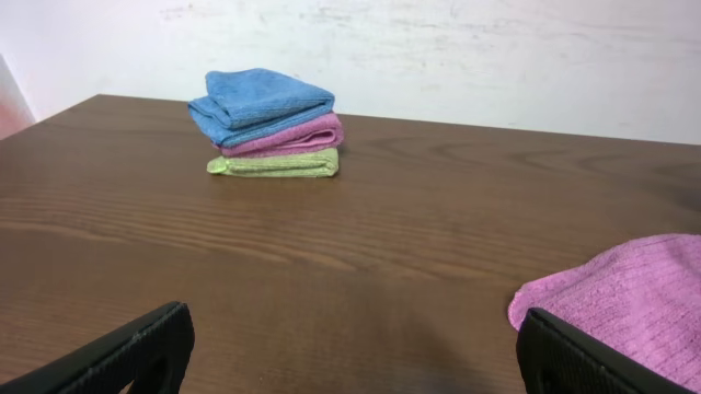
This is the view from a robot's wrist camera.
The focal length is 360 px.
Query: what's the side-to-side gap from the fingers to the purple cloth @ (314, 136)
Use a full sentence.
Result: Laterally, the purple cloth @ (314, 136) lies away from the gripper tips by 1.9 in to the left.
Query: what's the side-to-side gap from the fingers to the green cloth @ (314, 164)
Use a full sentence.
Result: Laterally, the green cloth @ (314, 164) lies away from the gripper tips by 1.8 in to the left.
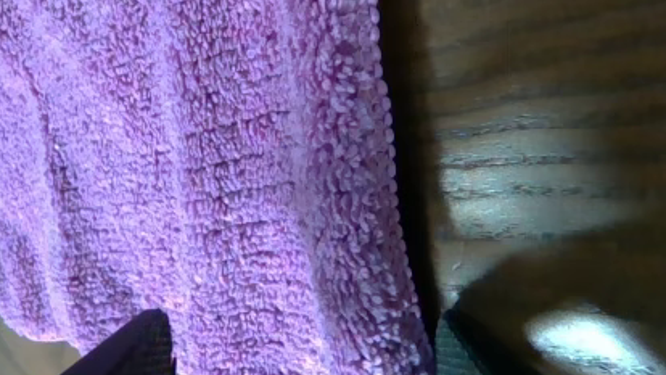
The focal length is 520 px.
Query: what's the side-to-side gap from the fingers to the purple cloth @ (124, 13)
Use a full sentence.
Result: Laterally, the purple cloth @ (124, 13) lies away from the gripper tips by 1.7 in to the left.
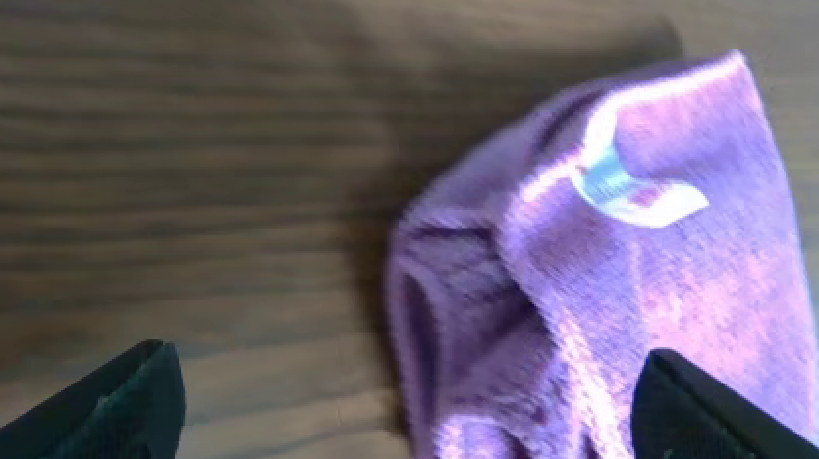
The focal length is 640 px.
Query: what's the side-to-side gap from the fingers to the purple cloth @ (541, 289)
Use a full sentence.
Result: Laterally, the purple cloth @ (541, 289) lies away from the gripper tips by 1.1 in to the right.
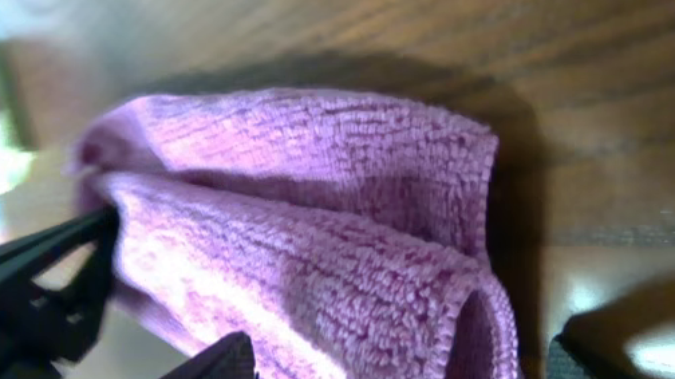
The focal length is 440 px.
Query: what's the side-to-side gap from the fingers to the purple cloth @ (297, 196)
Use a full sentence.
Result: Laterally, the purple cloth @ (297, 196) lies away from the gripper tips by 1.1 in to the left.
